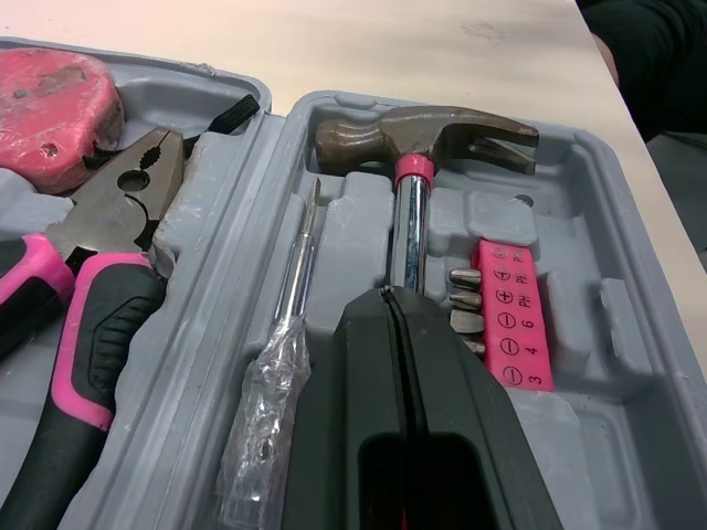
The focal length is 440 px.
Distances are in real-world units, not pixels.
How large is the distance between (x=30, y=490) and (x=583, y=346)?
0.404ft

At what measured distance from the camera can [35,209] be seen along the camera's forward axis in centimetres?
12.1

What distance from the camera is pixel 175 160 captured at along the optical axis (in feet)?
0.44

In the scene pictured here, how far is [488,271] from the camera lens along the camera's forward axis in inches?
4.59

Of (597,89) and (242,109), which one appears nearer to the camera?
(242,109)

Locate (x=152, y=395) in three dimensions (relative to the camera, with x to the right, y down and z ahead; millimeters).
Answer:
(-41, 28, 91)

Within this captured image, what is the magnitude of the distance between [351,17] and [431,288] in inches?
7.17

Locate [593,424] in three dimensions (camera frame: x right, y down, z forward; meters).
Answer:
(0.062, 0.040, 0.106)

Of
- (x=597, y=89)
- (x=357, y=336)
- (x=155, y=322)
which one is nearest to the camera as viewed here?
(x=357, y=336)

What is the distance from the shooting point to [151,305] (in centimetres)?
10.7

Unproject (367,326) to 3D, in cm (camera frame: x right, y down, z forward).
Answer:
(0.4, 1.2, 8.2)

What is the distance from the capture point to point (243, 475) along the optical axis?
0.267 feet

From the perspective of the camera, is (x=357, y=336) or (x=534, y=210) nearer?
(x=357, y=336)

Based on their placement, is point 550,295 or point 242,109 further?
point 242,109

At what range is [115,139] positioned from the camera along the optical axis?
15.4 centimetres

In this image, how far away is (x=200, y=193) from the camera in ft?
0.42

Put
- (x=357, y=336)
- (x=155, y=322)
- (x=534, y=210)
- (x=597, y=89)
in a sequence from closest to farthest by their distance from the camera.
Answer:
1. (x=357, y=336)
2. (x=155, y=322)
3. (x=534, y=210)
4. (x=597, y=89)

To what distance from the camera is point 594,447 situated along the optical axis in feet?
0.34

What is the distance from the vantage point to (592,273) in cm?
12.9

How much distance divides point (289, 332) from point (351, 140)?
0.251 ft

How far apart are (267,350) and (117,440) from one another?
0.03 m

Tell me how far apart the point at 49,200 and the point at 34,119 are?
3.4 cm

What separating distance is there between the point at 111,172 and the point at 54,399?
0.07 m
